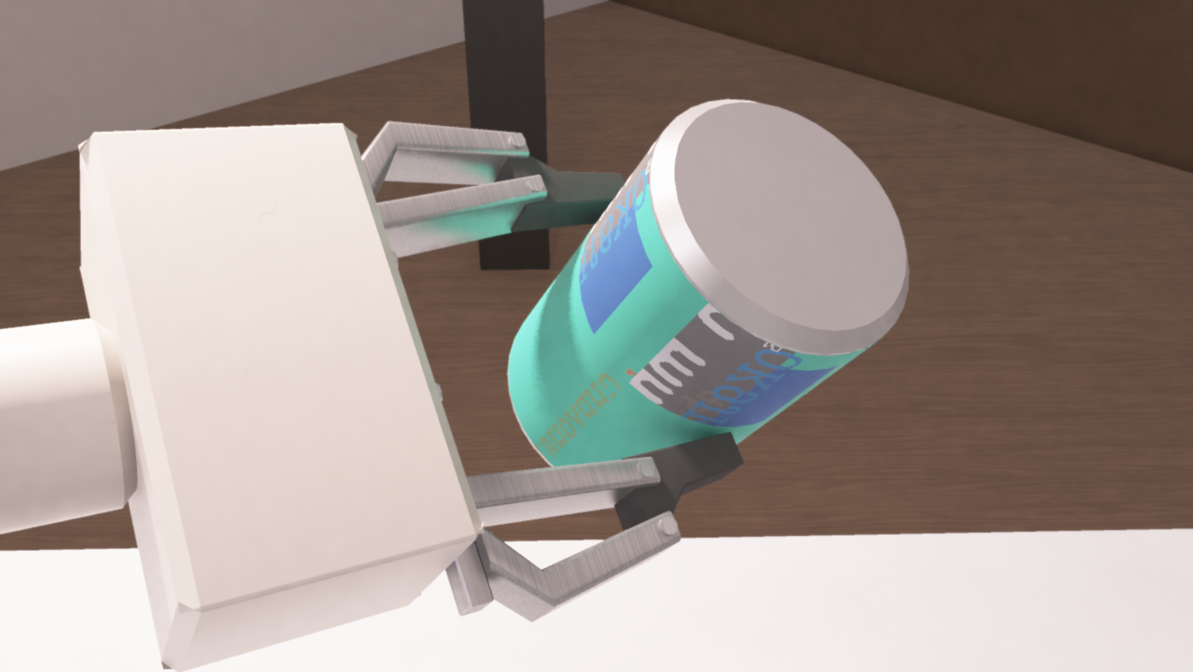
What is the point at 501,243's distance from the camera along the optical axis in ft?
6.645

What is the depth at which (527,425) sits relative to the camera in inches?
12.09

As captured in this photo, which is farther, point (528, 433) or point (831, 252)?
point (528, 433)

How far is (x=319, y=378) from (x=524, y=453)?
4.597 ft

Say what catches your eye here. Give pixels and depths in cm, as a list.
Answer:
- can (710, 289): 22.8 cm

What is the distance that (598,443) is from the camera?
28.8 centimetres

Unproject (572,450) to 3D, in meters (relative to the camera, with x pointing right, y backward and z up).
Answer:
(-0.007, -0.297, -0.034)

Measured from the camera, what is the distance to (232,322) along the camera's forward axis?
204 millimetres

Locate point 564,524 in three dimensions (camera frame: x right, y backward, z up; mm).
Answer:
(-46, -1467, -272)

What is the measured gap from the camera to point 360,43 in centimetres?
299.2

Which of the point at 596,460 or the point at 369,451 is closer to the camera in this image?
the point at 369,451

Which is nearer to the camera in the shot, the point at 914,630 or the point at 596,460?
the point at 596,460

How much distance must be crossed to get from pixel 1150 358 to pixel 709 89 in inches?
58.35

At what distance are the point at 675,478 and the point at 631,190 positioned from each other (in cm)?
7.3

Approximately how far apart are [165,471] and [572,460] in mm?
136

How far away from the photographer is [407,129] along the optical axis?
271mm

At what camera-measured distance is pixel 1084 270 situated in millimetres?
2075

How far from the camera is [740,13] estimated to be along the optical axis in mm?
3245
